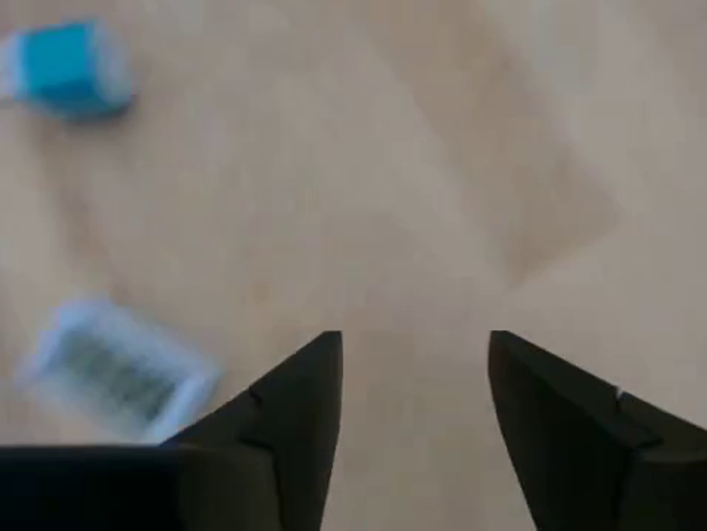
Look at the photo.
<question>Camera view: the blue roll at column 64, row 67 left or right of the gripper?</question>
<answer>left</answer>
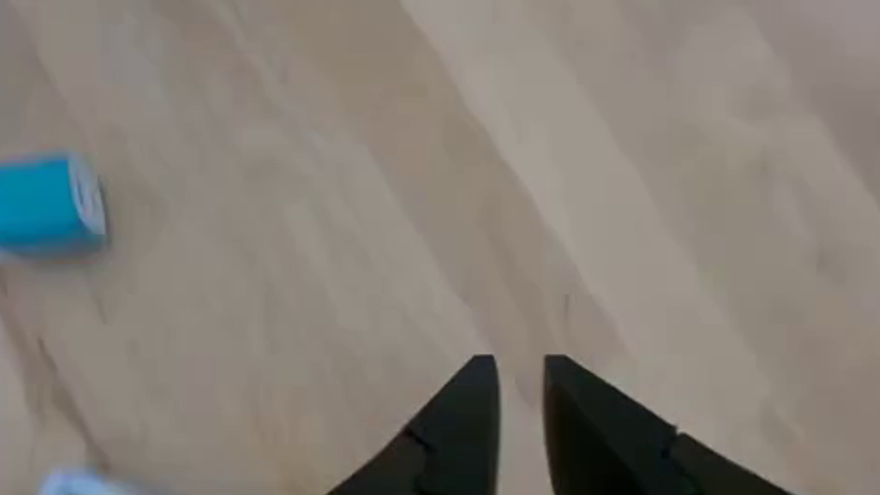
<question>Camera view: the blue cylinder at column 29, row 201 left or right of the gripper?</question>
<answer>left</answer>
